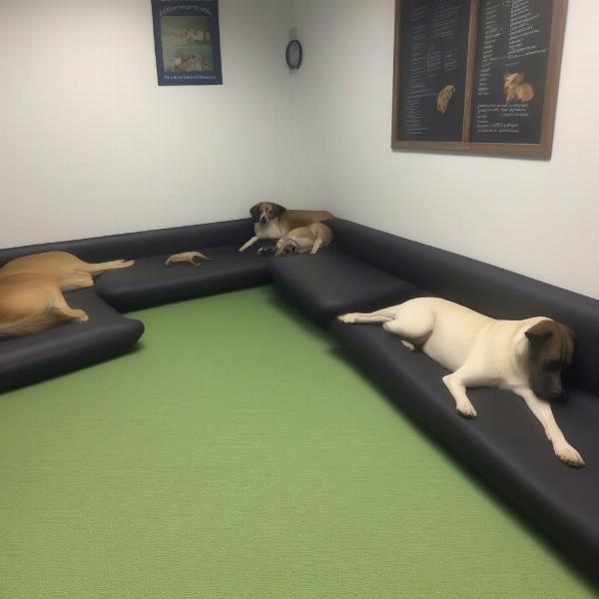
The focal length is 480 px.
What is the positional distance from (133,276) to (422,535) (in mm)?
2977

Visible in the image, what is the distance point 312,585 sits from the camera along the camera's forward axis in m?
1.57

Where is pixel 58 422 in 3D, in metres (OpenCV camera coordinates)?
(-1.23, 0.63, 2.45)

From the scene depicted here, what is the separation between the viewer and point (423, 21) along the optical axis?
3.10 metres

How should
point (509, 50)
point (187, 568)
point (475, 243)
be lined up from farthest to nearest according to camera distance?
point (475, 243) → point (509, 50) → point (187, 568)

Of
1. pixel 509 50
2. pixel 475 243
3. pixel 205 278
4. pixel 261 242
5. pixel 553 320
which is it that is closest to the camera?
pixel 553 320

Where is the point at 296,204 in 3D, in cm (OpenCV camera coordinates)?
(-4, -101, 506)

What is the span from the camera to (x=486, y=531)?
175 centimetres

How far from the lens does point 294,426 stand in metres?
2.37

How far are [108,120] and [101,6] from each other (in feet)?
2.82

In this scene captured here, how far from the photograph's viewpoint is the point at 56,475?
2082 millimetres

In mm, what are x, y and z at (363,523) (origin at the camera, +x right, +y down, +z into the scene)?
(242, 841, 1801)

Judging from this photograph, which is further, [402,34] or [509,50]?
[402,34]

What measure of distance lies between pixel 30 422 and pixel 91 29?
3174 mm

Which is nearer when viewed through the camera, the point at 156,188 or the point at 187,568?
the point at 187,568

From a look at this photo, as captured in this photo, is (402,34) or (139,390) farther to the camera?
(402,34)

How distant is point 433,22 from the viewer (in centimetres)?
302

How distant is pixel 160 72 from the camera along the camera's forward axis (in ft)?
13.8

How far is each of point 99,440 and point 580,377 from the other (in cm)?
225

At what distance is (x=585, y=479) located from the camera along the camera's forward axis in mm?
1619

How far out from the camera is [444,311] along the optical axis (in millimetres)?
2535

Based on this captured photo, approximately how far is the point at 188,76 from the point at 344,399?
3316 mm

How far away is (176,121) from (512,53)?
9.64 ft
